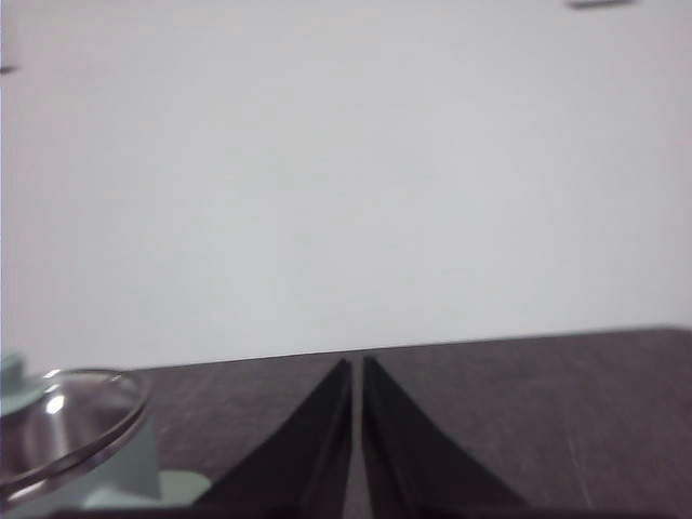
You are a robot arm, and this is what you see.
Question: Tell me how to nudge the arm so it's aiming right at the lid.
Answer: 19.4cm to the left and 14.4cm down

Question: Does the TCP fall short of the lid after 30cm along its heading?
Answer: no

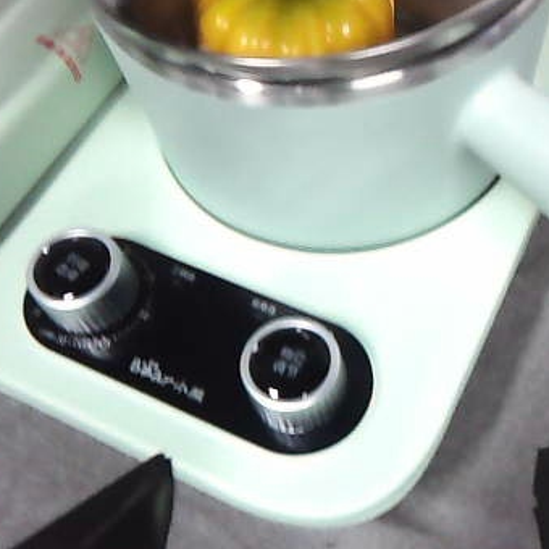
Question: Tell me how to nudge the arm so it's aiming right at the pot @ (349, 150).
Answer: 0.1cm to the left and 3.5cm up

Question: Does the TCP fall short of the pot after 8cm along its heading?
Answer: yes

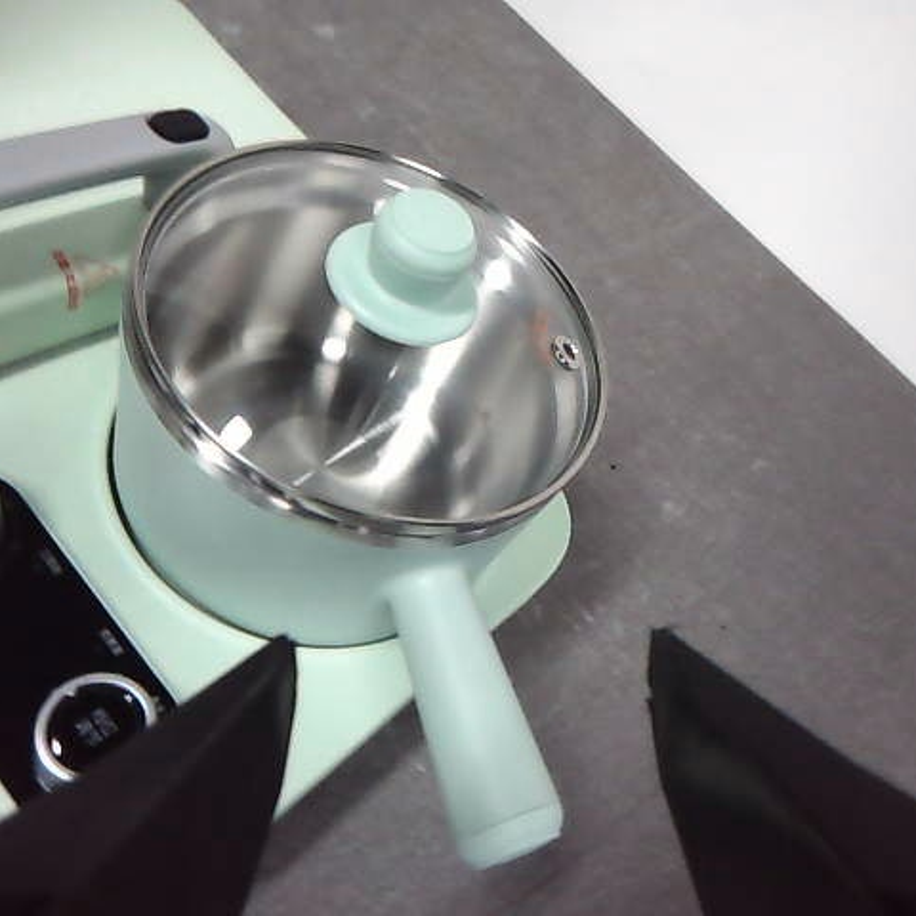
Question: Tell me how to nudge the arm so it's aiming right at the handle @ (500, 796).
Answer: 0.7cm to the right and 9.7cm down

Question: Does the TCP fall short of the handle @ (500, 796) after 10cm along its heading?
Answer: no

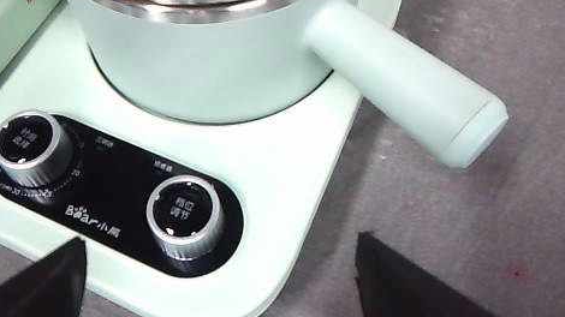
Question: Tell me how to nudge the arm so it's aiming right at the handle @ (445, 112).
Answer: 8.3cm to the right and 0.4cm up

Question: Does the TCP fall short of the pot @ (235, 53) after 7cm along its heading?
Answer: yes

